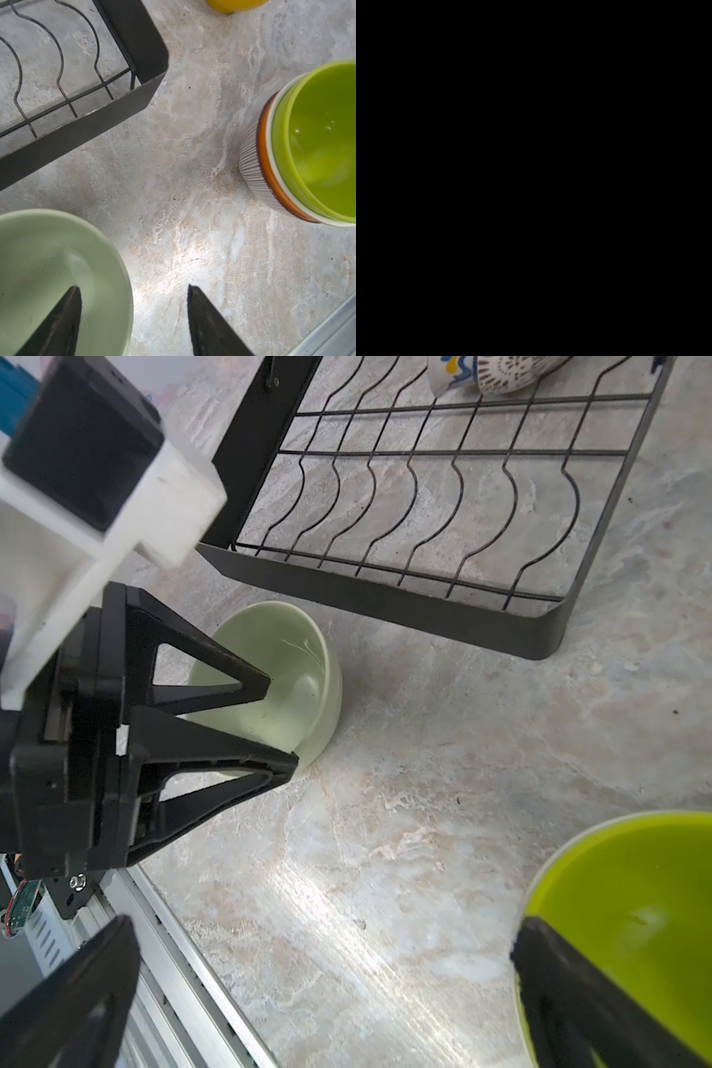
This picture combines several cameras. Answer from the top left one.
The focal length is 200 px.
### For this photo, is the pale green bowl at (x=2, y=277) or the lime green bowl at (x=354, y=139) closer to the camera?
The pale green bowl

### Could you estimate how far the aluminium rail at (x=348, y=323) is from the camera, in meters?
Around 0.27 m

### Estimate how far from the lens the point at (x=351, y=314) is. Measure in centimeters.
Around 27 cm

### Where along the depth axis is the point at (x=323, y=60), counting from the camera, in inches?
Around 12 in

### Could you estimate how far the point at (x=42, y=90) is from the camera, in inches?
Around 6 in

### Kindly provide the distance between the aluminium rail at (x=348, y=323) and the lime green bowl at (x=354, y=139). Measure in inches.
Around 8 in

